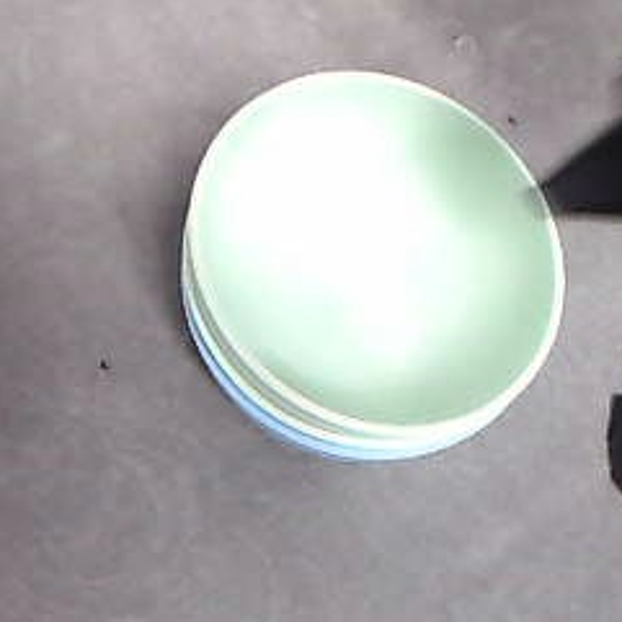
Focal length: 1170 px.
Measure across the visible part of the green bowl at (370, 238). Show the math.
True size ~ 14.1 cm
Opposite edges: (185, 234), (560, 278)
Apparent size = sqrt((560 - 185)**2 + (278 - 234)**2) = 378 px
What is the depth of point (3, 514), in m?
0.432
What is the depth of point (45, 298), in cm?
47.7
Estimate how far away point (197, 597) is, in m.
0.425
